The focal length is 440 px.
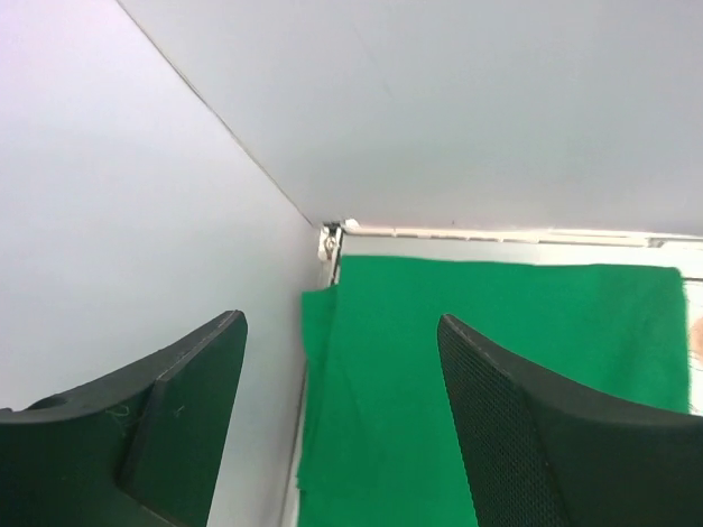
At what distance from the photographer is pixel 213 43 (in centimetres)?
19.6

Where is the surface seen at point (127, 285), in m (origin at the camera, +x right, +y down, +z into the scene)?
(-0.102, 0.010, 0.196)

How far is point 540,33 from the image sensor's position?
16.7 cm

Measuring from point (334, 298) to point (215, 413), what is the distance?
0.711 ft

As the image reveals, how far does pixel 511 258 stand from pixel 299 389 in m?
0.20

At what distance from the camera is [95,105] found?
176 millimetres

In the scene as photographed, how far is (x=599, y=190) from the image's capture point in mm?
267

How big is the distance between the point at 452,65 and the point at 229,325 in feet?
0.47

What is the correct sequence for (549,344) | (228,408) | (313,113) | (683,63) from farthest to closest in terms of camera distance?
(549,344) → (313,113) → (683,63) → (228,408)

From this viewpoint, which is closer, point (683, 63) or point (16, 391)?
point (16, 391)

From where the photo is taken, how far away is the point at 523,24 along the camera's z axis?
0.16 m

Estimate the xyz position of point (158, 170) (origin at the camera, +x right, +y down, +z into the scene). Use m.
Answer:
(-0.094, -0.045, 0.212)

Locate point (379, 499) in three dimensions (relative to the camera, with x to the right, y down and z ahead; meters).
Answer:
(0.018, 0.151, 0.278)

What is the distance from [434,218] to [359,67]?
0.530ft

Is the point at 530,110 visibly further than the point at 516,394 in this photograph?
Yes

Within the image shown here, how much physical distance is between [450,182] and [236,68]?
14.6 centimetres

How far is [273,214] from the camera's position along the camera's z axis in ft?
1.06

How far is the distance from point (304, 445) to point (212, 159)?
19.9 cm

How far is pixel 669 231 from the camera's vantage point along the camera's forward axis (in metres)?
0.30

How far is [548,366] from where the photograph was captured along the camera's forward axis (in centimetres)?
28.1

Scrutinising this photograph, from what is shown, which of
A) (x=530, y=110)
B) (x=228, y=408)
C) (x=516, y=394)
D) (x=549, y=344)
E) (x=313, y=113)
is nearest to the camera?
(x=516, y=394)

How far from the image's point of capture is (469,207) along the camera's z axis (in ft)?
1.04

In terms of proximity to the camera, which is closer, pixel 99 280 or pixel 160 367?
pixel 160 367
